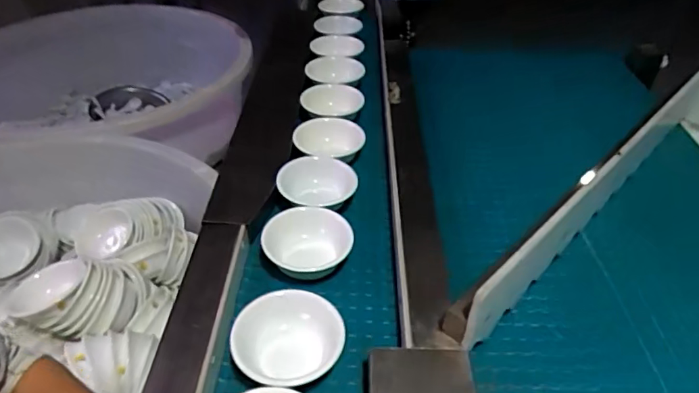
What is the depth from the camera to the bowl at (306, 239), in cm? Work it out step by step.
Edges: (260, 243), (354, 243)
Physical size across the line of sight ≈ 11.9 cm
Size in the image = 354 − 260 = 94 px
Focal length ≈ 500 px
Depth = focal length × physical size / size in the image = 500 × 11.9 / 94 = 63.3 cm
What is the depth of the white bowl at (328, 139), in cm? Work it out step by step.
Edges: (293, 131), (365, 143)
Physical size across the line of sight ≈ 11.8 cm
Size in the image = √((365 − 293)² + (143 − 131)²) = 73 px
Depth = focal length × physical size / size in the image = 500 × 11.8 / 73 = 80.8 cm
